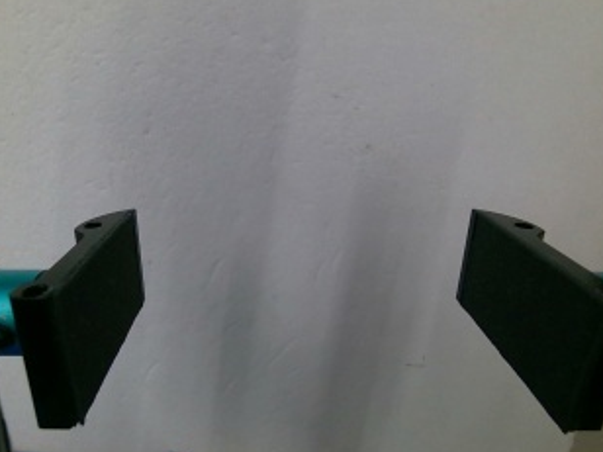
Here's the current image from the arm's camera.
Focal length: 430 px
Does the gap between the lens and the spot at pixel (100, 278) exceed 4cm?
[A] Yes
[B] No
A
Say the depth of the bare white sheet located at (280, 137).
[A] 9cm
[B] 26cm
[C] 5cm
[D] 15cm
D
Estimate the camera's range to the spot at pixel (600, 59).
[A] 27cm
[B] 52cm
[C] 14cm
C
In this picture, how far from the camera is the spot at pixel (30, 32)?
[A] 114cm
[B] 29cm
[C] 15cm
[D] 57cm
C
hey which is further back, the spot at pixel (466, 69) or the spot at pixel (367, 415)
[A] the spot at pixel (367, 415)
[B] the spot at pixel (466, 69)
A
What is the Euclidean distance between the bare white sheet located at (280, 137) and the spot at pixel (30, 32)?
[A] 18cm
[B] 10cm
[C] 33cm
B
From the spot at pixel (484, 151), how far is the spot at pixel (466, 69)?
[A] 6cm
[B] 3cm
B
